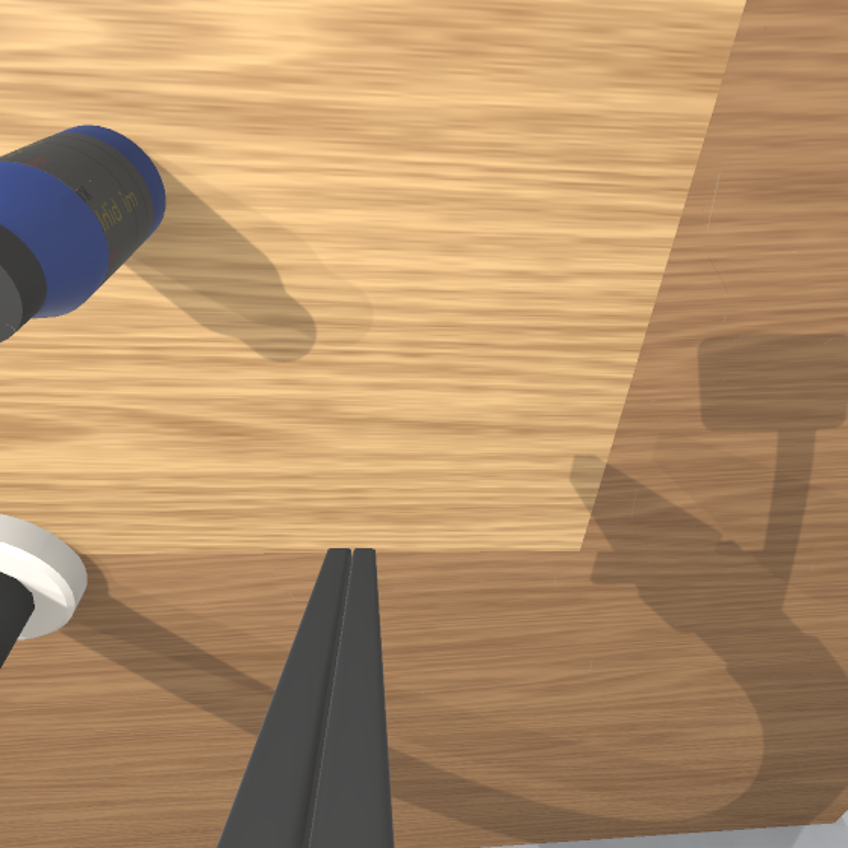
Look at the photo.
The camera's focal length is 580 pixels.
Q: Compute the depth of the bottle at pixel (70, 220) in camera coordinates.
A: 6.3 inches.
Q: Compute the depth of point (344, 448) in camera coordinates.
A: 11.8 inches.
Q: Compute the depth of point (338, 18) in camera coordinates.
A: 7.6 inches.
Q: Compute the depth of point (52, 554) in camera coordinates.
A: 12.5 inches.
